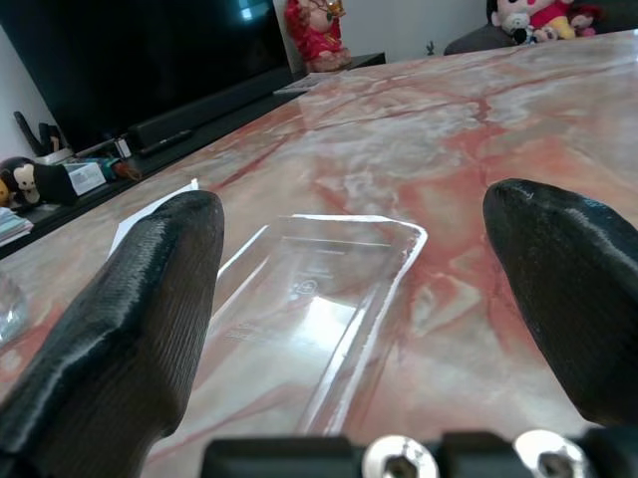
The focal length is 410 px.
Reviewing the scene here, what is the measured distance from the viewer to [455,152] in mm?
343

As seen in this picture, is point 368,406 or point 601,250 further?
point 368,406

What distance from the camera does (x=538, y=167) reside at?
0.286m

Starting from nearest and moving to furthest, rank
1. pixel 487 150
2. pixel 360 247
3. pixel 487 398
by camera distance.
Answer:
pixel 487 398
pixel 360 247
pixel 487 150

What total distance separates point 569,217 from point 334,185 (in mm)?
278

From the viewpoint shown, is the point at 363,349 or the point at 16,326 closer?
the point at 363,349

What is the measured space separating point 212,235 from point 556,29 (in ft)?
6.467

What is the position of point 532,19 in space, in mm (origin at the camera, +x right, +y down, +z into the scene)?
(879, -860, 1635)

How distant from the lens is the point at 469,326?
180 millimetres

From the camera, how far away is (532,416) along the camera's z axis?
0.139 metres

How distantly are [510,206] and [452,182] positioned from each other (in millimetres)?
222

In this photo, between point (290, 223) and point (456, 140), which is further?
point (456, 140)

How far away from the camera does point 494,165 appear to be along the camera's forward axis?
1.002 ft

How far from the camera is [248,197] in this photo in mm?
370

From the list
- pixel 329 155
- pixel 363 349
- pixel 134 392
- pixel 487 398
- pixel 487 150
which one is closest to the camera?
pixel 134 392

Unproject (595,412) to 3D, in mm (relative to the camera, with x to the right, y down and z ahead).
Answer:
(46, 30, 66)

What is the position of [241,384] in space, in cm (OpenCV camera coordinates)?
(-3.3, 6.9, 18.1)

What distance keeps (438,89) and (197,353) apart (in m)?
0.531

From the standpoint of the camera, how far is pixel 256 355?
194mm

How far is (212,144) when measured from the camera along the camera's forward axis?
588 millimetres

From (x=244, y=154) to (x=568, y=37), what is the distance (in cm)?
168.9

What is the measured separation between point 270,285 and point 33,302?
0.643ft

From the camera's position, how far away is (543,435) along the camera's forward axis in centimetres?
5.1
